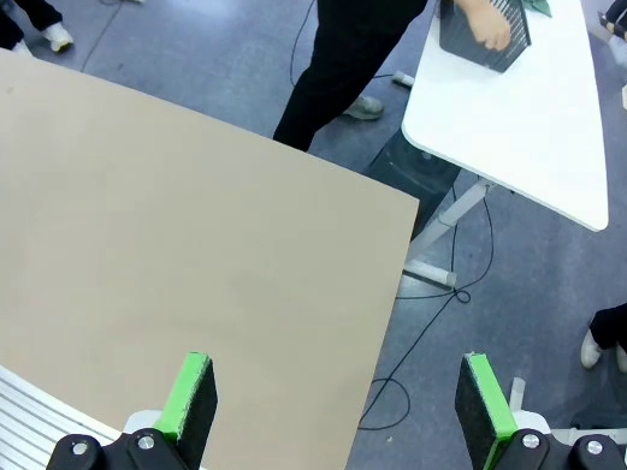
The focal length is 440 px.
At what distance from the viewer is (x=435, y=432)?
1.53 meters

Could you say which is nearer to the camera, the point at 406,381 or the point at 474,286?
the point at 406,381

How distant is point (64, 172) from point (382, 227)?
62.4 cm

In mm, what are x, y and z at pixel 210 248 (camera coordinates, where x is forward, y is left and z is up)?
(741, 179, -23)

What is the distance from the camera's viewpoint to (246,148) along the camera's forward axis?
825 millimetres

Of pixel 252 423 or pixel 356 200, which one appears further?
pixel 356 200

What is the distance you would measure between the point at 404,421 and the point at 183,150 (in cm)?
128.3

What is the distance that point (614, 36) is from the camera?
3.00 m

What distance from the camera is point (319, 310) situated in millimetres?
735

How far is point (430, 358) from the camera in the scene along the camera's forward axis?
5.366 ft

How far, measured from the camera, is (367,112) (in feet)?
6.55

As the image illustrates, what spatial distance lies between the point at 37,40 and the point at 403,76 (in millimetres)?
2014

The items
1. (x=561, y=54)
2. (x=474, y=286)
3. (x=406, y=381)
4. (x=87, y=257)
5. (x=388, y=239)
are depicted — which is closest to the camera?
(x=87, y=257)

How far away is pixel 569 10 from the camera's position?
1334 millimetres

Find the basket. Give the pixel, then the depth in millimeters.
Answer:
(466, 40), 1003 millimeters

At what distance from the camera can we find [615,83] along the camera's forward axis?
2.67 meters

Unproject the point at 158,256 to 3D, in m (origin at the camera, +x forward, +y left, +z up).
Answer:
(0.718, 0.268, -0.037)

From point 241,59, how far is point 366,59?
1.04m
